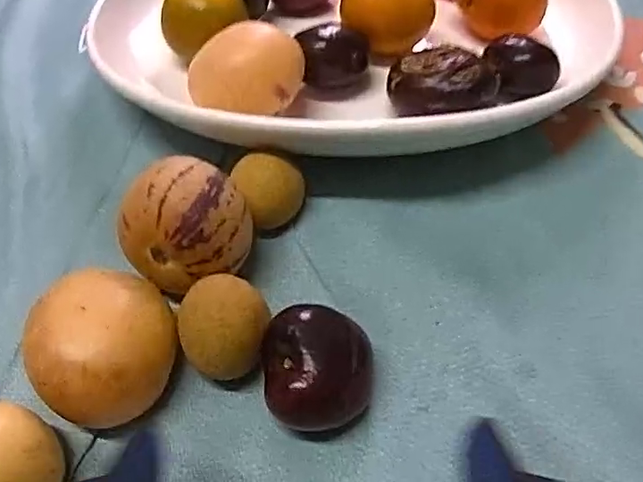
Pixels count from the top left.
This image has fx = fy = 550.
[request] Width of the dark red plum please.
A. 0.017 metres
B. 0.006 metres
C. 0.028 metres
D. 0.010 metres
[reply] C
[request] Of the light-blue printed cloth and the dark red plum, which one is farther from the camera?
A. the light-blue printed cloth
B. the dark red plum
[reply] A
